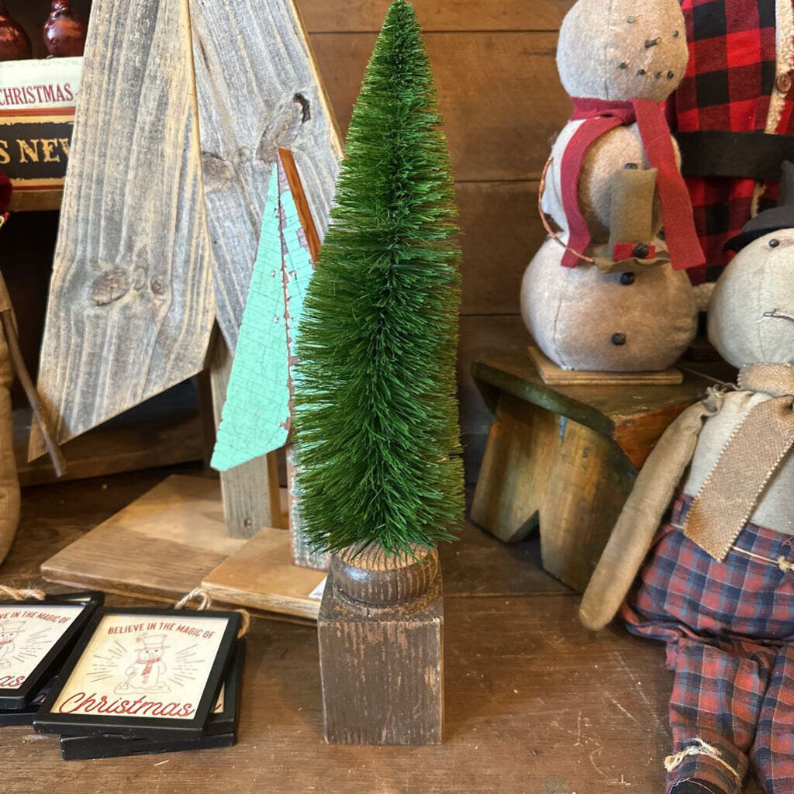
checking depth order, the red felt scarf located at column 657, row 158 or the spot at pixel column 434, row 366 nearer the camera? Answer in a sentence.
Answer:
It's the spot at pixel column 434, row 366.
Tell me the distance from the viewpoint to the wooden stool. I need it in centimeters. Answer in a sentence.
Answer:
The depth is 80.6cm.
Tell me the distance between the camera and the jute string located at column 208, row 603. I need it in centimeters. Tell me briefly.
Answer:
Somewhere near 75.5cm.
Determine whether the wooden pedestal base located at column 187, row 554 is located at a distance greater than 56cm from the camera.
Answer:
Yes.
